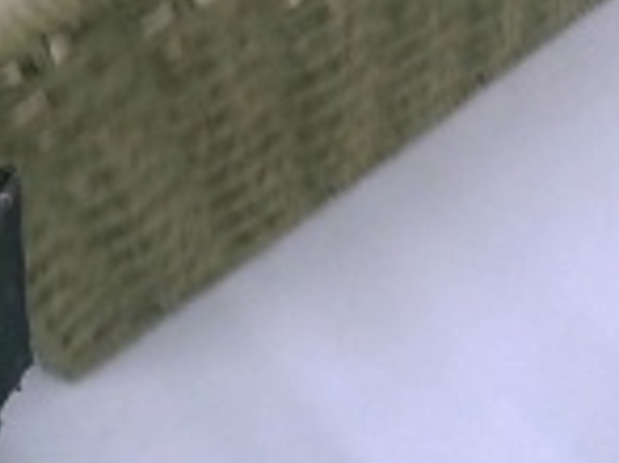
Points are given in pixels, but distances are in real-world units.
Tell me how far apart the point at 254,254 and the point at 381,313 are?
37 millimetres

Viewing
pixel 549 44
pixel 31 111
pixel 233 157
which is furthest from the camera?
pixel 549 44

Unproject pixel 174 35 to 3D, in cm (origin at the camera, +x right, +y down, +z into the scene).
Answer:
(-2.4, -3.5, 15.9)

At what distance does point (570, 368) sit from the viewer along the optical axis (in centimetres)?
22.6

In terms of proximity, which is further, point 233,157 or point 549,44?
point 549,44

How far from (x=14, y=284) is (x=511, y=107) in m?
0.19

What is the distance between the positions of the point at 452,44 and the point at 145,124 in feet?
0.30

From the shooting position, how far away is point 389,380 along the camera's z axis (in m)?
0.23

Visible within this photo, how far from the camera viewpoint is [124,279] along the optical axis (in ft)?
0.69

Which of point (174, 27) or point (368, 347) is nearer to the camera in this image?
point (174, 27)

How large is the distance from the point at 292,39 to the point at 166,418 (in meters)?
0.10

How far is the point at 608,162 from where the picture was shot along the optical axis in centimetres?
24.9

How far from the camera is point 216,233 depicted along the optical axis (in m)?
0.22

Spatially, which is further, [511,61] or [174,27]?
[511,61]

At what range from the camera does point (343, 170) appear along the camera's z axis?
0.787 feet

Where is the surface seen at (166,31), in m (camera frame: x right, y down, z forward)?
(-0.025, -0.035, 0.157)

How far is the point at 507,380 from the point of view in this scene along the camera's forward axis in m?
0.23

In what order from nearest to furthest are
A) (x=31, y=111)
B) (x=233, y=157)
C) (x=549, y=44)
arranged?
1. (x=31, y=111)
2. (x=233, y=157)
3. (x=549, y=44)

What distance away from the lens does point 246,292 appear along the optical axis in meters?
0.24

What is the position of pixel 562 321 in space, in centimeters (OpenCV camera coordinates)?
(6.2, 2.2, 23.1)

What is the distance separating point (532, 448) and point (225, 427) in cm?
7.2

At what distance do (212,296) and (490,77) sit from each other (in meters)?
0.10

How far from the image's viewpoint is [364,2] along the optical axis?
18.9 cm
